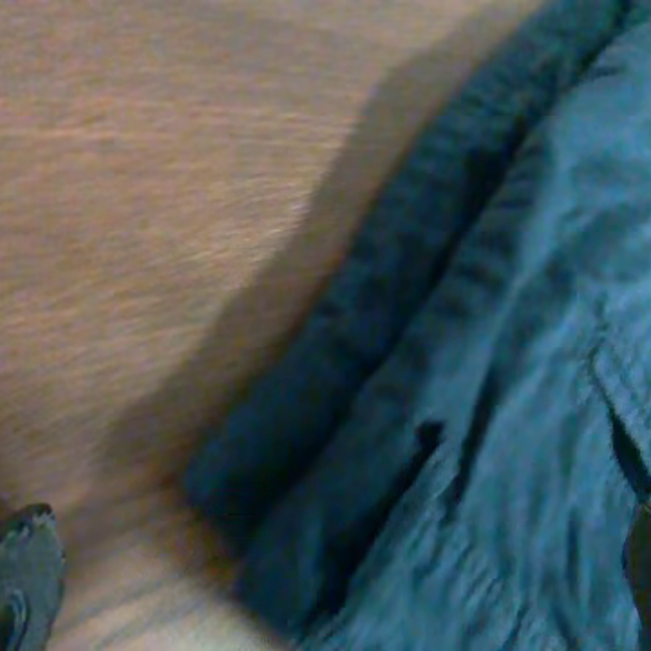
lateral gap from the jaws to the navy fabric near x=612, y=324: Right: 8 centimeters
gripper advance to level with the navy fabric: 9 centimeters
